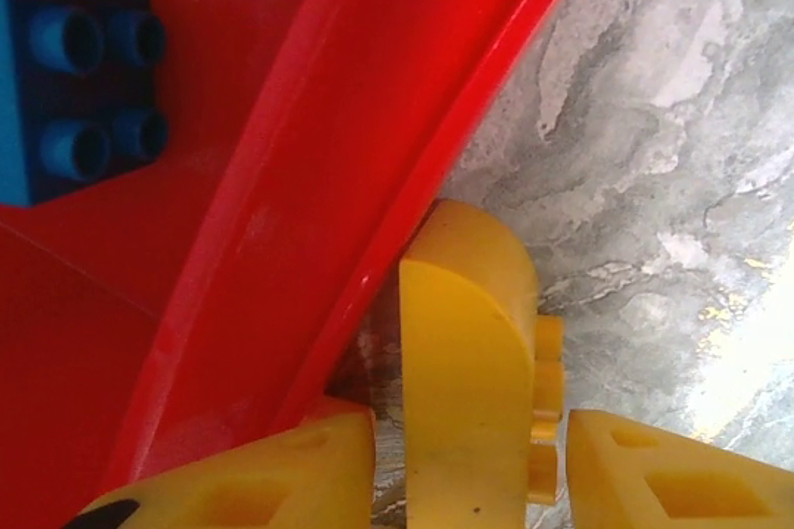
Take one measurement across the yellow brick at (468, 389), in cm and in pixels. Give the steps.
Physical size ≈ 2.6 cm
Opposite edges: (403, 391), (564, 387)
Size in pixels = √((564 - 403)² + (391 - 387)²) = 161 px
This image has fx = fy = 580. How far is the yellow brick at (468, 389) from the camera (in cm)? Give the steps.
Depth = focal length · physical size / size in pixels = 580 · 2.6 / 161 = 9.4 cm
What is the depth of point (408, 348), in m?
0.087
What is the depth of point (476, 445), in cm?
9.0
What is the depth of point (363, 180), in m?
0.067
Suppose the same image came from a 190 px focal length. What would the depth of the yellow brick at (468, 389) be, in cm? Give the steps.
Depth = focal length · physical size / size in pixels = 190 · 2.6 / 161 = 3.1 cm
